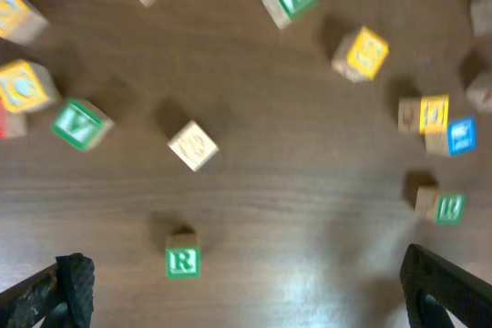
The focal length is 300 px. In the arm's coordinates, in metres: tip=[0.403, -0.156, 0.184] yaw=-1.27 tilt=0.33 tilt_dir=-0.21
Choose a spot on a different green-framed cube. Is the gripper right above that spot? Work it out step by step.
Different green-framed cube: pixel (83, 124)
Spot straight below the gripper: (204, 164)
Gap right in the picture ≈ -0.096 m
Gap up in the picture ≈ 0.040 m
Picture right, in the arm's axes = (cos(yaw), sin(yaw)) = (cos(-1.27), sin(-1.27)) = (0.296, -0.955)
Picture up, in the arm's axes = (-sin(yaw), cos(yaw)) = (0.955, 0.296)
Move = gap right × picture right + gap up × picture up = -0.096 × (0.296, -0.955) + 0.040 × (0.955, 0.296) = (0.010, 0.104) m
Target = tip + move = (0.403, -0.156) + (0.010, 0.104) = (0.413, -0.052) m
Length of the move = √(0.010² + 0.104²) = 0.104 m
Lined up (within 0.02 m)? 0.104 ≥ 0.02, so no
